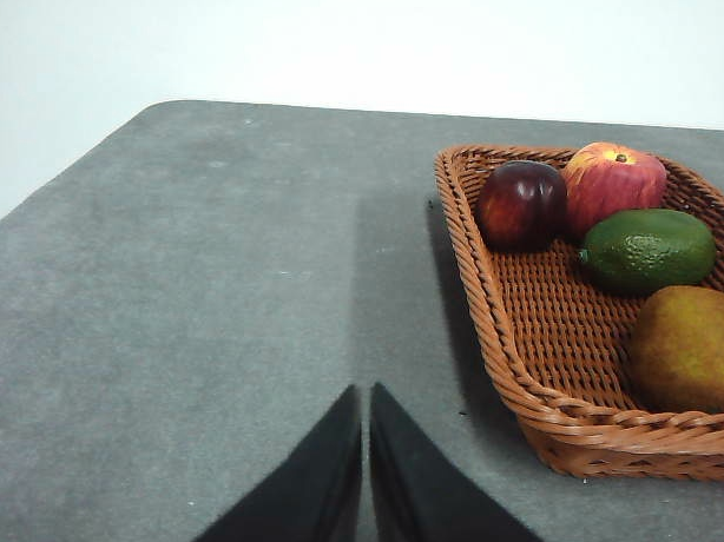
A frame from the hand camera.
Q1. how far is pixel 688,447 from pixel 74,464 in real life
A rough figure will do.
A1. 0.25 metres

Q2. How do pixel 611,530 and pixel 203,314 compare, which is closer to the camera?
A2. Pixel 611,530

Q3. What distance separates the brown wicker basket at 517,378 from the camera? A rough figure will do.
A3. 0.21 metres

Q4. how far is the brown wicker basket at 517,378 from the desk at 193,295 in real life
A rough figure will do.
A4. 0.22 metres

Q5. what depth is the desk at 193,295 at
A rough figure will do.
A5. 0.35 metres

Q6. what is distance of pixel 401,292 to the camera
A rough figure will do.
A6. 0.36 metres

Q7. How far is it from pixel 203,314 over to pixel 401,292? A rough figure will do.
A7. 0.13 metres

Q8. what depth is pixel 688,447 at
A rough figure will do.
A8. 0.19 metres

